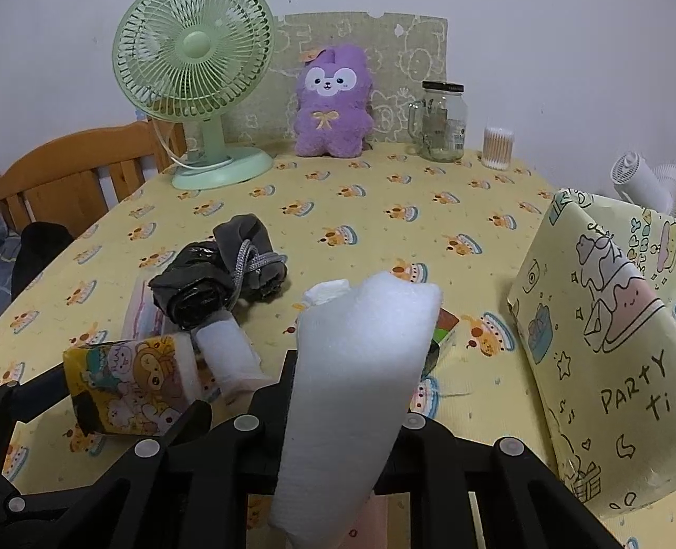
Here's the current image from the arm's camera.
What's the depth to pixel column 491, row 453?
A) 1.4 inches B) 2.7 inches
B
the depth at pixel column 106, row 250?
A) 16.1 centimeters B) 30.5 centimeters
B
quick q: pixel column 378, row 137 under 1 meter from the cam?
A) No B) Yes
B
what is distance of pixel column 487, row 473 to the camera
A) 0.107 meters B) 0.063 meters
B
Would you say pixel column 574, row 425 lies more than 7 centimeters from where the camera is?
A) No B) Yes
B
